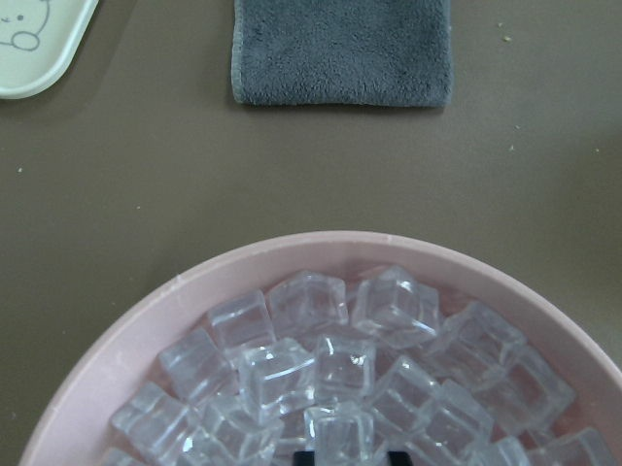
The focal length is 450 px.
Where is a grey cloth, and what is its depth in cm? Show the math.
Location: (372, 52)
Edge pixels: (232, 53), (450, 53)
Span in pixels = 450 − 232 = 218 px
Physical span ≈ 12.1 cm
Depth = focal length × physical span ÷ span in pixels = 450 × 12.1 ÷ 218 = 25.0 cm
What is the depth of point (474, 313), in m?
0.160
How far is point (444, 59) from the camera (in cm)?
24.6
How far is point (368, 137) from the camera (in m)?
0.256
